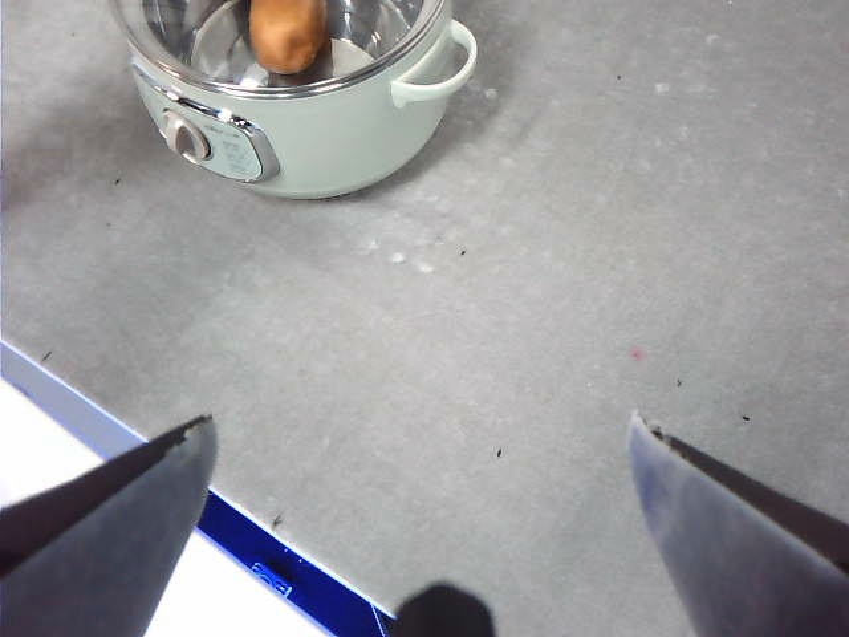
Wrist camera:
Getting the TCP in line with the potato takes 10.7 cm left and 10.6 cm up.
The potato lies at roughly 44.2 cm from the camera.
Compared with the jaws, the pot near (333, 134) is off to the left.
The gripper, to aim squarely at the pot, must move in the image up.
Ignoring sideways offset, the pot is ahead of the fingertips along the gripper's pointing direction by 32.4 cm.
